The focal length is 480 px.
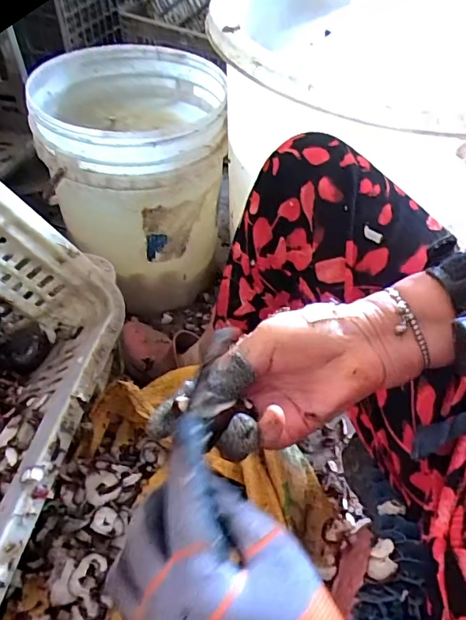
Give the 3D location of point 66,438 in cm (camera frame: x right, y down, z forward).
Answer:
(-13.4, 10.3, 39.0)

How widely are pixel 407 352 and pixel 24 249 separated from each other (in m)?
0.358

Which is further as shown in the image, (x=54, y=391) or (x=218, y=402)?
(x=54, y=391)

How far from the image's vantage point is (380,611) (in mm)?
349

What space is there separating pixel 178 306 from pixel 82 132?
368mm

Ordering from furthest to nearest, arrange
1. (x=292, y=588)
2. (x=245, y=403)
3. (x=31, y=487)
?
1. (x=31, y=487)
2. (x=245, y=403)
3. (x=292, y=588)

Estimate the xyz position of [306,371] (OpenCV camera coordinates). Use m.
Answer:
(0.047, 0.039, 0.305)

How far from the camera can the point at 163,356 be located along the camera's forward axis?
736 mm

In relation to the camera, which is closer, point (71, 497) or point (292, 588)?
point (292, 588)

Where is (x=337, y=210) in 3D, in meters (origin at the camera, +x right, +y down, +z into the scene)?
(0.095, -0.091, 0.439)

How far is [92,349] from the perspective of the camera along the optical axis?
0.442m

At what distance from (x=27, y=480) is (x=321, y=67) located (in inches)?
33.82

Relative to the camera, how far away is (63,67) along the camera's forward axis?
0.785 m

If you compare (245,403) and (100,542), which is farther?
(100,542)

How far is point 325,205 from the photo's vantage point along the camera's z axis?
442 millimetres

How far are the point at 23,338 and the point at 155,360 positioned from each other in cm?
24.9

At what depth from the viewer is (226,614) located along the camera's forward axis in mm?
206

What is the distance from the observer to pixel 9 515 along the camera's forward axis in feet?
1.113

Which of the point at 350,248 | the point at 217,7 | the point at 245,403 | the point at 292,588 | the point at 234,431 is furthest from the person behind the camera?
the point at 217,7

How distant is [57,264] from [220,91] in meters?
0.493

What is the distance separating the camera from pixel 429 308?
0.981 ft

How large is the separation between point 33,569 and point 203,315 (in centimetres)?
54.9

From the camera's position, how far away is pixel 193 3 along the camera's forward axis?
1.175m
